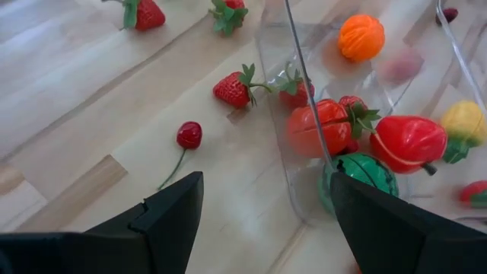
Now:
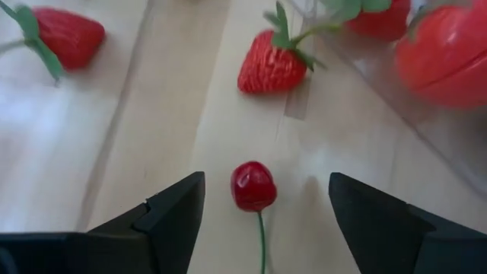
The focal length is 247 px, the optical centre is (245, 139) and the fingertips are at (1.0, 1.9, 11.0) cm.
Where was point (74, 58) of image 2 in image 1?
[142, 24]
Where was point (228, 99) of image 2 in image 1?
[204, 92]
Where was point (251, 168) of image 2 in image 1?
[194, 125]
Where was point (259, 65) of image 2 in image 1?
[227, 84]
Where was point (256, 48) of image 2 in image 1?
[231, 76]
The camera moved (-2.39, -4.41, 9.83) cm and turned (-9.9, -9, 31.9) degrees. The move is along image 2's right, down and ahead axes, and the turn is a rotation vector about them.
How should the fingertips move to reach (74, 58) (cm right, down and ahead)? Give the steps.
Same point in image 1: (142, 24)
Lens distortion: small
Corrected for the turn = (142, 24) rotated by (9.9, 9, -31.9) degrees = (122, 45)
Disparity in x = 122 − 74 = 48 px
Pixels from centre = 122 − 245 = -123 px
Depth = (focal length × move right − pixels from centre × move ahead) ÷ disparity = (247 × (-2.39) − (-123) × 9.83) ÷ 48 = (-590.33 − (-1209.09)) ÷ 48 = 618.76 ÷ 48 = 12.9 cm
Right of the camera = (x − centre x) × depth ÷ focal length = (74 − 245) × 12.9 ÷ 247 = -8.9 cm
Down from the camera = (y − centre y) × depth ÷ focal length = (58 − 139) × 12.9 ÷ 247 = -4.2 cm
Offset = (right, down, depth) − fingertips = (-8.9, -4.2, 12.9) − (1.0, 1.9, 11.0) = (-9.9, -6.1, 1.9) cm
Between the fingers? no
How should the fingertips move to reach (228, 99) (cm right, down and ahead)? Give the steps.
Same point in image 1: (204, 92)
Lens distortion: small
Corrected for the turn = (204, 92) rotated by (9.9, 9, -31.9) degrees = (210, 69)
Disparity in y = 69 − 99 = -30 px
Pixels from centre = 69 − 139 = -70 px
Depth = (focal length × move down − pixels from centre × move ahead) ÷ disparity = (247 × (-4.41) − (-70) × 9.83) ÷ (-30) = (-1089.27 − (-688.1)) ÷ (-30) = -401.17 ÷ (-30) = 13.4 cm
Right of the camera = (x − centre x) × depth ÷ focal length = (228 − 245) × 13.4 ÷ 247 = -0.9 cm
Down from the camera = (y − centre y) × depth ÷ focal length = (99 − 139) × 13.4 ÷ 247 = -2.2 cm
Offset = (right, down, depth) − fingertips = (-0.9, -2.2, 13.4) − (1.0, 1.9, 11.0) = (-1.9, -4.1, 2.4) cm
Between the fingers? no
